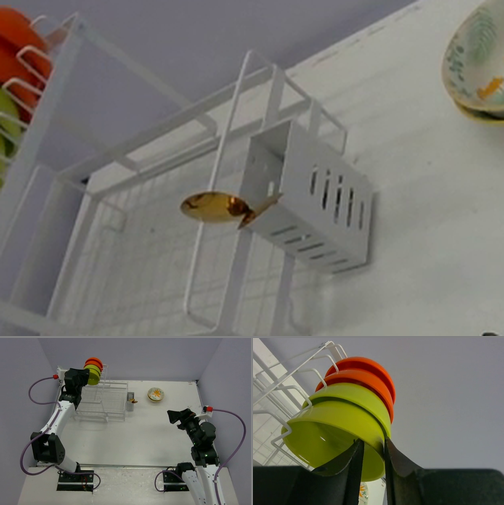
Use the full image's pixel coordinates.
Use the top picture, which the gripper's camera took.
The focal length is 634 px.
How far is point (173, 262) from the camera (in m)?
0.758
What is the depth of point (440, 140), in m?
0.554
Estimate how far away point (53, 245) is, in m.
1.016
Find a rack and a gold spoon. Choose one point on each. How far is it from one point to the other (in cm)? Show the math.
Rack: pixel (169, 266), depth ≈ 76.3 cm
Gold spoon: pixel (217, 208), depth ≈ 43.3 cm
Offset across the image ≈ 10.7 cm
Depth offset = 76.3 − 43.3 = 33.0 cm
Distance = √(offset across the image² + depth offset²) = √(10.7² + 33.0²) = 34.7 cm
